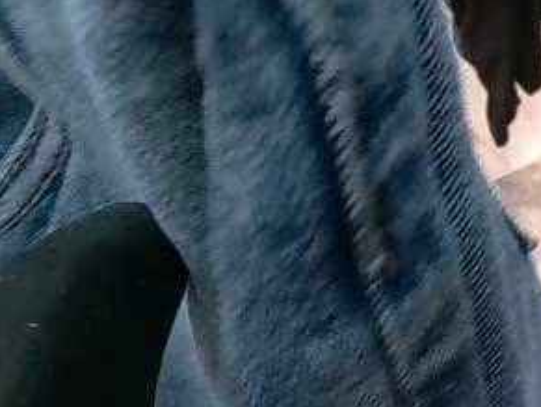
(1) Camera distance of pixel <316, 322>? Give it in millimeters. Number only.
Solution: 80
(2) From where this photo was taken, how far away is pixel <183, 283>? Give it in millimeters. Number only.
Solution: 89
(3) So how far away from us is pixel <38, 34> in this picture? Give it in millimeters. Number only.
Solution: 93
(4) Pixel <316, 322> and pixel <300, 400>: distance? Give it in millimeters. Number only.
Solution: 12
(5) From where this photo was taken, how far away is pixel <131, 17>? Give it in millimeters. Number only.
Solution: 75
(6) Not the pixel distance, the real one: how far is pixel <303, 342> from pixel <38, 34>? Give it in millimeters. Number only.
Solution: 48
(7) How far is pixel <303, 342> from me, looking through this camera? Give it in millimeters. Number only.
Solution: 82
